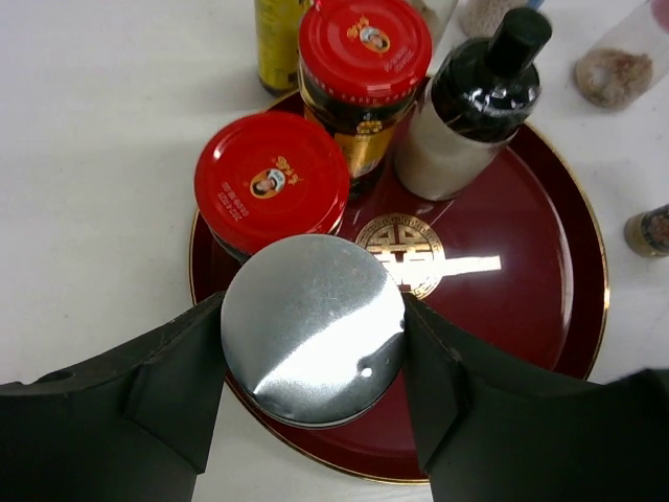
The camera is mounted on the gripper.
### Calculate the distance from the spot at <625, 373> to the spot at <602, 450>. Use centimetres. Round it. Spell it out.
thirty-four centimetres

### Which is nearer to us in this shot, the spot at <332, 460> or the spot at <607, 59>?
the spot at <332, 460>

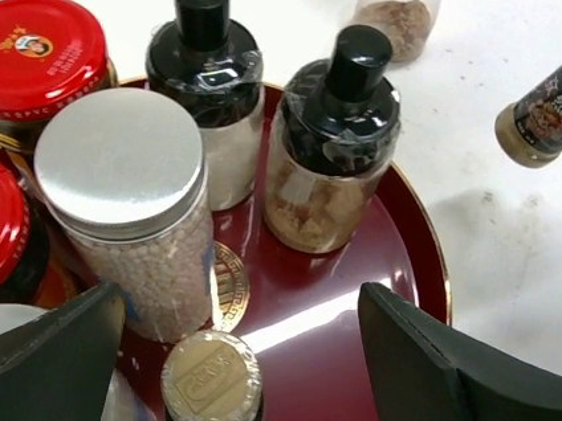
### Calculate the distance from the spot at <225, 127> to the spot at <534, 162>. Use centimetres. Round it. Spell it out.
eighteen centimetres

### Which is nearer to us in this shot, the spot at <225, 127> or the spot at <534, 162>?
the spot at <225, 127>

